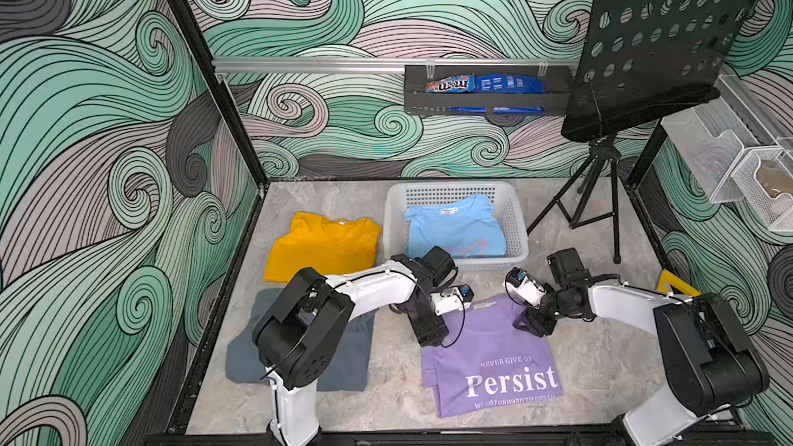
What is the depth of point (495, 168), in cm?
125.9
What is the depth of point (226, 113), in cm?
105.7
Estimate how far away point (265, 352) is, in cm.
50.3
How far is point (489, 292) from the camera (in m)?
0.991
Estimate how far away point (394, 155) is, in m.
1.212
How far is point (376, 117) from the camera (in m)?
1.115
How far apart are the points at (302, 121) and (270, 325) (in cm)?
75.4
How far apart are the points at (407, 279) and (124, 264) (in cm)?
52.7
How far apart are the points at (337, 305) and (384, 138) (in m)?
0.759
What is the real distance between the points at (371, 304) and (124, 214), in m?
0.511
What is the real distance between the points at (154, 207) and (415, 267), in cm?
55.9
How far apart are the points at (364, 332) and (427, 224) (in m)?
0.347
